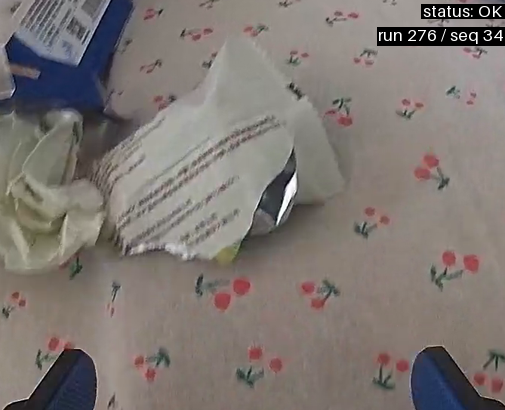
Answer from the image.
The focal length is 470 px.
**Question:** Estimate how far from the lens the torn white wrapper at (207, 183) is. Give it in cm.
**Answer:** 15.4 centimetres

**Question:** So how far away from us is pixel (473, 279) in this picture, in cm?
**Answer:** 14.0 centimetres

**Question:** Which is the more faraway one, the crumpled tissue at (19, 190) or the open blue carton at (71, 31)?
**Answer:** The open blue carton

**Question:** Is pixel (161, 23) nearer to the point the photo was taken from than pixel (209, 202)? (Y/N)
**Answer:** N

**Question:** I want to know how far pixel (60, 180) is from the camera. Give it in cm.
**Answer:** 16.4 centimetres

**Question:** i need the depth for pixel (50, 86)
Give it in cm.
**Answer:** 16.2 centimetres

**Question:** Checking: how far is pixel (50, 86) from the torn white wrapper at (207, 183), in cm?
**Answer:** 7.3 centimetres

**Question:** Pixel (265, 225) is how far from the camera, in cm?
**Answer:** 15.1 centimetres

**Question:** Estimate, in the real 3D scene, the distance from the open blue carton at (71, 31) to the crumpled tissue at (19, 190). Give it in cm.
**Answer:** 10.9 centimetres

